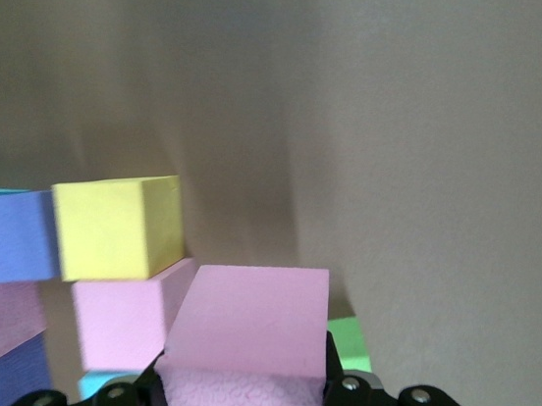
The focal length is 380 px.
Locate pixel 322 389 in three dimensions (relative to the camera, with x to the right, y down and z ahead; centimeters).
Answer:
(1.6, 5.8, 11.7)

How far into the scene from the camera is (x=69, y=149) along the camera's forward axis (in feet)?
0.996

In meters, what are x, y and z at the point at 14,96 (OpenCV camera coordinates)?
(-0.207, -0.086, 0.307)

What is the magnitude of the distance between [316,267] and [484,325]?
12.6 cm

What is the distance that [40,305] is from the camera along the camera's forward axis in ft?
1.056

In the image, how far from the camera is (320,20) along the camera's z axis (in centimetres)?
26.4

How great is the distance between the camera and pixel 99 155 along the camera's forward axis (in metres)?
0.300

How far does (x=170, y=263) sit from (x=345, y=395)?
190 mm

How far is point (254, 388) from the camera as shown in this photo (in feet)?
0.386

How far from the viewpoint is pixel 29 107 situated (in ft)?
1.004

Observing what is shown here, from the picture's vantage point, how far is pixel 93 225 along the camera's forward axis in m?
0.240

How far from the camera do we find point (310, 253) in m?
0.280

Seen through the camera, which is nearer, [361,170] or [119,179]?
[361,170]

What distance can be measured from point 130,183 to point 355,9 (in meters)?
0.190

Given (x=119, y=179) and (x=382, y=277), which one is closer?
(x=382, y=277)

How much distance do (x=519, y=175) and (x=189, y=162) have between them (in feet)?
0.764

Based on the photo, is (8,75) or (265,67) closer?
(265,67)
